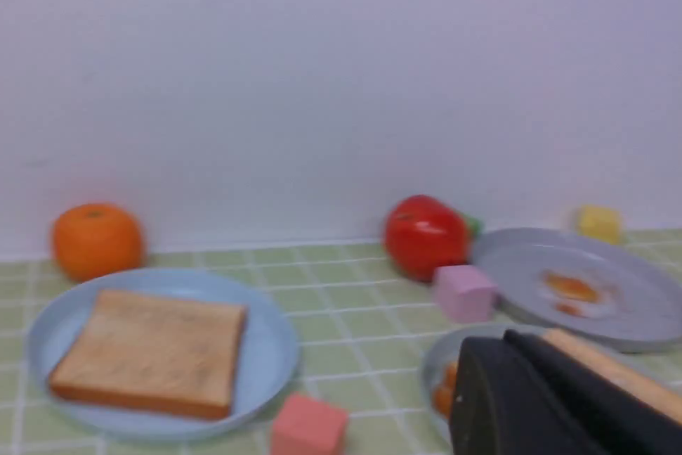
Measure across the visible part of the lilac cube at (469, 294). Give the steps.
Physical size ~ 5.1 cm
Opposite edges: (432, 294), (495, 294)
Apparent size = 495 - 432 = 63 px
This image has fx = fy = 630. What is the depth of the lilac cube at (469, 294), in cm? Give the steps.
Depth = focal length * physical size / apparent size = 630 * 5.1 / 63 = 51.0 cm
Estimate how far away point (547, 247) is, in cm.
63.8
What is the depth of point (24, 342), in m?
0.448
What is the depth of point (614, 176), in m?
0.679
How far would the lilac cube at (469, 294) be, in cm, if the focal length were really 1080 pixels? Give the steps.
Depth = focal length * physical size / apparent size = 1080 * 5.1 / 63 = 87.4 cm
